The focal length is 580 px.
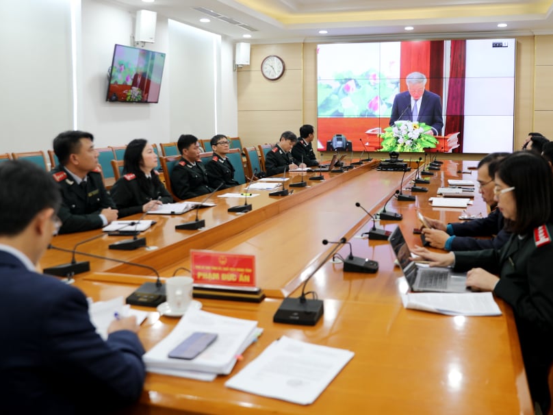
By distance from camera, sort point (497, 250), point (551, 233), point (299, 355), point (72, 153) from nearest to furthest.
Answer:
point (299, 355), point (551, 233), point (497, 250), point (72, 153)

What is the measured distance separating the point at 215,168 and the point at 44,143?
176 cm

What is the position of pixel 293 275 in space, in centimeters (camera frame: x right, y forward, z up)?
(7, 218, -25)

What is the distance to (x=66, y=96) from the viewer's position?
6.07 meters

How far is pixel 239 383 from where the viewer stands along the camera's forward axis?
1.21m

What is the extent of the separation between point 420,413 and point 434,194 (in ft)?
11.3

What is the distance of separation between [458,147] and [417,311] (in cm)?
795

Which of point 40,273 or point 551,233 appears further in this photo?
point 551,233

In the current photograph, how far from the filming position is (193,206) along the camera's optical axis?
11.6 feet

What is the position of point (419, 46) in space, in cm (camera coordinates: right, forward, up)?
(223, 900, 250)

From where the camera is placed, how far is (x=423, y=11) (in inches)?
341

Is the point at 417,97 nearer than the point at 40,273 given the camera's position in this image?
No

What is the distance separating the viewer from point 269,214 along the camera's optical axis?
361 centimetres

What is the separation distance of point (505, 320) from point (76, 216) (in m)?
2.07

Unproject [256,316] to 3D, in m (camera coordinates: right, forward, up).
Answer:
(-0.05, 1.62, -0.30)

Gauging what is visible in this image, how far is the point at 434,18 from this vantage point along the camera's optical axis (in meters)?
8.39

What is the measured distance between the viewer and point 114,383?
1099mm

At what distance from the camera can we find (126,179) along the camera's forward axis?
12.4ft

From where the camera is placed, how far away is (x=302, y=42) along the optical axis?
379 inches

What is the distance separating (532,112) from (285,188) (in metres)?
5.87

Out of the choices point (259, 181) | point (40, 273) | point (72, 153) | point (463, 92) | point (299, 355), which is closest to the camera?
point (40, 273)

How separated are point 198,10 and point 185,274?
218 inches

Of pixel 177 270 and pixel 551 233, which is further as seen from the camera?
pixel 177 270
